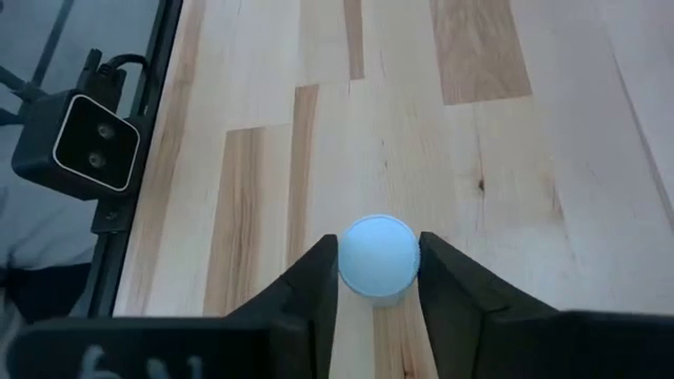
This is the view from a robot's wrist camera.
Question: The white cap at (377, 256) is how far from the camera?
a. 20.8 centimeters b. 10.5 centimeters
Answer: b. 10.5 centimeters

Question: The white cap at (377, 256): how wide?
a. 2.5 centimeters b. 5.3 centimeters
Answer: a. 2.5 centimeters

